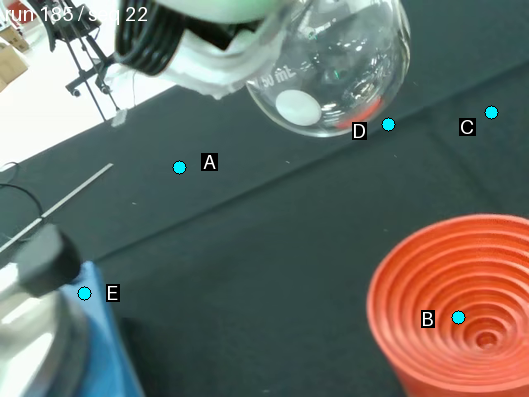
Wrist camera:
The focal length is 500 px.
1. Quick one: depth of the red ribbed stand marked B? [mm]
Its depth is about 262 mm.
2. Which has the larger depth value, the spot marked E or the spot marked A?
It's the spot marked A.
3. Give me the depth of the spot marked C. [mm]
397 mm from the camera.
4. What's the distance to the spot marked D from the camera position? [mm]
The depth is 444 mm.
